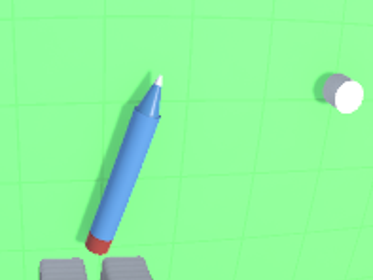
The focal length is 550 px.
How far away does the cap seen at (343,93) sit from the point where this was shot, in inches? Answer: 11.6 inches.
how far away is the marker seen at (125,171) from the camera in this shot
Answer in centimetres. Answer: 27.7 centimetres.
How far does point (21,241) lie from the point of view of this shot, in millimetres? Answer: 293 millimetres.
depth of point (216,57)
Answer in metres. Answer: 0.281 metres.
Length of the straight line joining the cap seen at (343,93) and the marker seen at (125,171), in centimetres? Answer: 12.6 centimetres.
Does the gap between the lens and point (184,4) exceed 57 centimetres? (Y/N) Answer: N.
